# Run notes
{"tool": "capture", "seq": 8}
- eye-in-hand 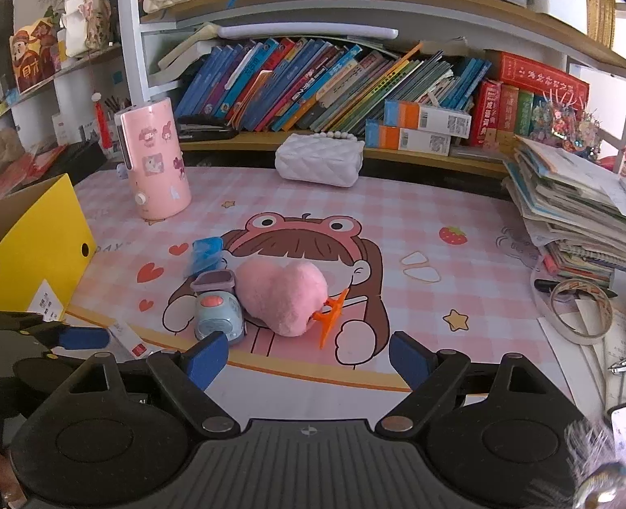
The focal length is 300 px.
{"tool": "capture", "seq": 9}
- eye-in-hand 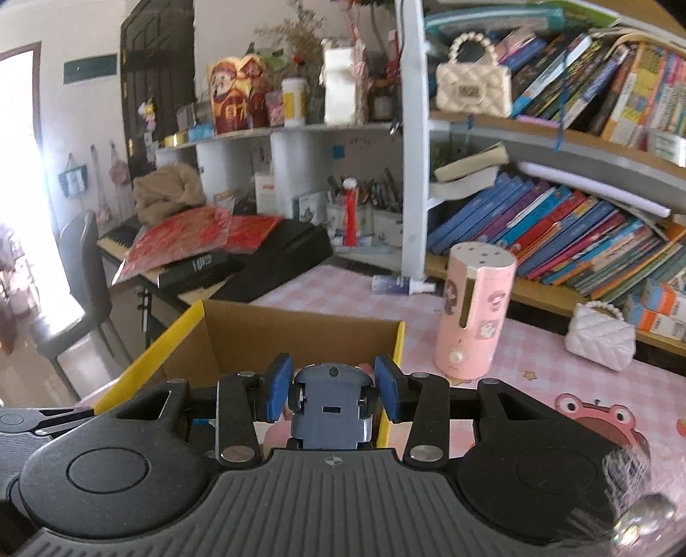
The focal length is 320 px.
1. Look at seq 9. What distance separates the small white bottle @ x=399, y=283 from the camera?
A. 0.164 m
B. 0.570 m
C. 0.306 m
B
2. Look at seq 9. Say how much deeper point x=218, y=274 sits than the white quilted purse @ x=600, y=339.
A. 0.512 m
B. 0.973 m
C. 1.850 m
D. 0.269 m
D
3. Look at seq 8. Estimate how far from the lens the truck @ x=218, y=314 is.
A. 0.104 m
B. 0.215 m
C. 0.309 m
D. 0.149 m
B
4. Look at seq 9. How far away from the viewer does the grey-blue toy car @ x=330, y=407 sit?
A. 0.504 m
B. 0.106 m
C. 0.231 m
B
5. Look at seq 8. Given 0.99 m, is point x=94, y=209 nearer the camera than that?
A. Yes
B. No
A
